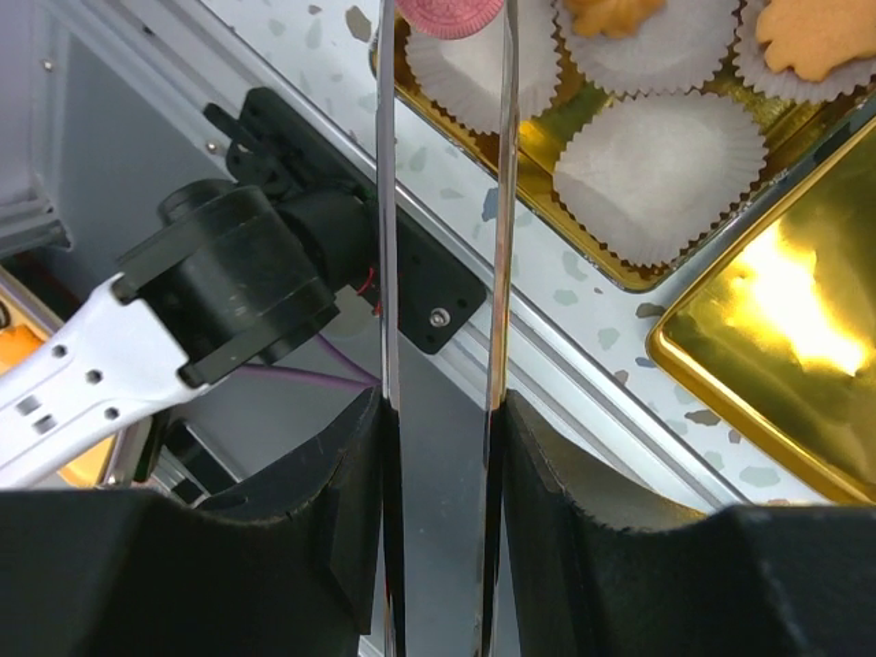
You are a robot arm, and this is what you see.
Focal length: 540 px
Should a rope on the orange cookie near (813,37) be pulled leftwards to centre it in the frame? yes
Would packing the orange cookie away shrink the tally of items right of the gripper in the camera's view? yes
